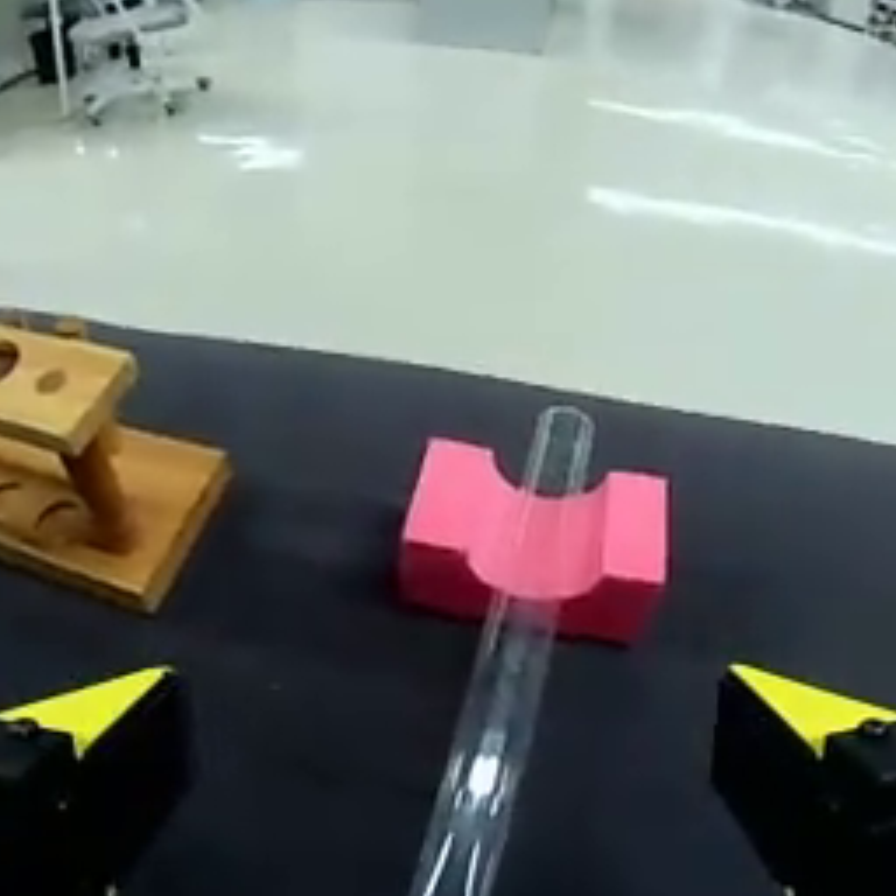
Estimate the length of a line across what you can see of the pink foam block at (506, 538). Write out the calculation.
Physical size ~ 7.8 cm
Opposite edges: (408, 520), (666, 567)
Size in the image = sqrt((666 - 408)**2 + (567 - 520)**2) = 262 px
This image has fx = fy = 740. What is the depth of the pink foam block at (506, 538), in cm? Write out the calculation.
Depth = focal length * physical size / size in the image = 740 * 7.8 / 262 = 22.0 cm
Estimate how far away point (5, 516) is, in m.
0.233
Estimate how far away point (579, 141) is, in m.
2.641
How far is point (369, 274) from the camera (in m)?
1.862
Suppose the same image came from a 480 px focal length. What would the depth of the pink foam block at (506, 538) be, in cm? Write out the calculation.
Depth = focal length * physical size / size in the image = 480 * 7.8 / 262 = 14.3 cm
